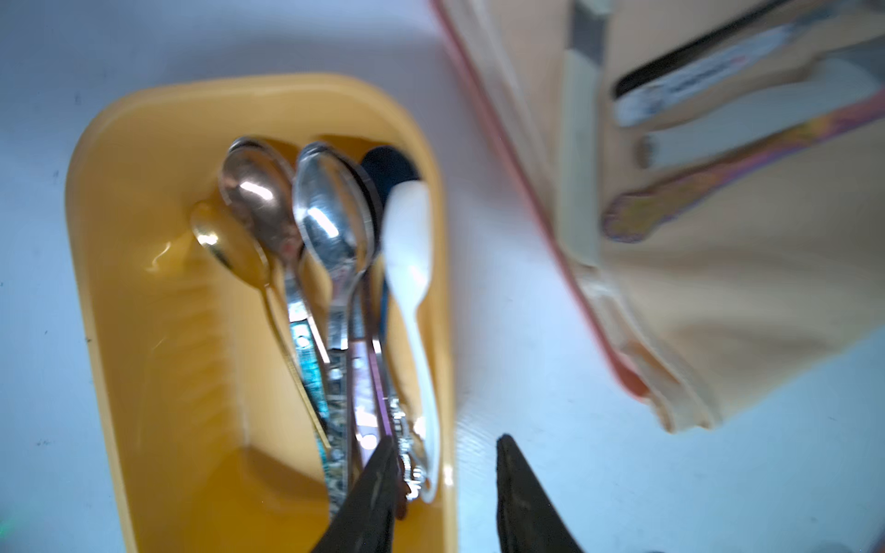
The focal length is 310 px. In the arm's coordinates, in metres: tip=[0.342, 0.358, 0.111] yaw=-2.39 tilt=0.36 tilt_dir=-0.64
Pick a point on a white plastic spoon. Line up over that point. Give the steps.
White plastic spoon: at (406, 238)
Where the gripper would land: (452, 344)
Error right in the picture ≈ -0.020 m
Error up in the picture ≈ 0.060 m
Picture right, in the arm's axes = (cos(yaw), sin(yaw)) = (cos(-2.39), sin(-2.39)) = (-0.731, -0.683)
Picture up, in the arm's axes = (-sin(yaw), cos(yaw)) = (0.683, -0.731)
Move = error right · picture right + error up · picture up = -0.020 · (-0.731, -0.683) + 0.060 · (0.683, -0.731) = (0.056, -0.030) m
Goal = tip + move = (0.342, 0.358) + (0.056, -0.030) = (0.398, 0.328) m
Length of the move = √(0.056² + (-0.030)²) = 0.064 m
Lined up before moving (within 0.02 m)? 0.064 ≥ 0.02, so no
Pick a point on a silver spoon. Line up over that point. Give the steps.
Silver spoon: at (331, 209)
Where the gripper would land: (452, 344)
Error right in the picture ≈ -0.057 m
Error up in the picture ≈ 0.072 m
Picture right, in the arm's axes = (cos(yaw), sin(yaw)) = (cos(-2.39), sin(-2.39)) = (-0.731, -0.683)
Picture up, in the arm's axes = (-sin(yaw), cos(yaw)) = (0.683, -0.731)
Move = error right · picture right + error up · picture up = -0.057 · (-0.731, -0.683) + 0.072 · (0.683, -0.731) = (0.091, -0.014) m
Goal = tip + move = (0.342, 0.358) + (0.091, -0.014) = (0.433, 0.344) m
Length of the move = √(0.091² + (-0.014)²) = 0.092 m
Lined up before moving (within 0.02 m)? 0.092 ≥ 0.02, so no
